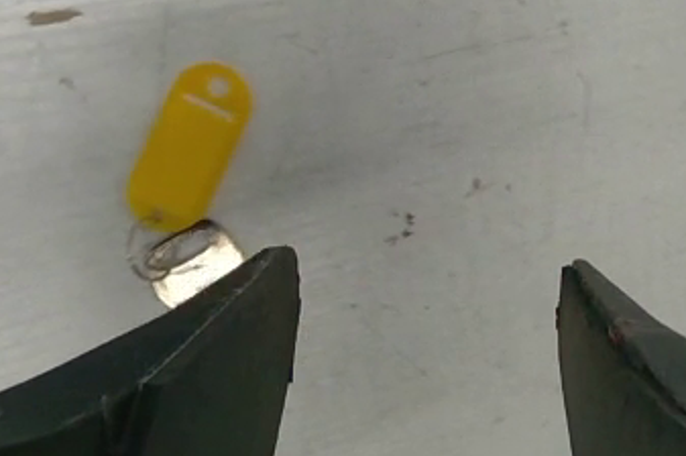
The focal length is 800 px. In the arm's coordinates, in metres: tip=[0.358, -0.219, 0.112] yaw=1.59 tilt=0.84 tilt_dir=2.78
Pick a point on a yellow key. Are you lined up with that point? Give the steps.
Yellow key: pixel (204, 115)
Spot straight below the gripper: (318, 200)
Offset right in the image ≈ -0.033 m
Offset up in the image ≈ 0.026 m
Image right, in the arm's axes = (cos(yaw), sin(yaw)) = (cos(1.59), sin(1.59)) = (-0.019, 1.000)
Image up, in the arm's axes = (-sin(yaw), cos(yaw)) = (-1.000, -0.019)
Move = offset right · image right + offset up · image up = -0.033 · (-0.019, 1.000) + 0.026 · (-1.000, -0.019) = (-0.025, -0.033) m
Target = tip + move = (0.358, -0.219) + (-0.025, -0.033) = (0.333, -0.252) m
Distance to move = √((-0.025)² + (-0.033)²) = 0.041 m
Lined up (within 0.02 m)? 0.041 ≥ 0.02, so no
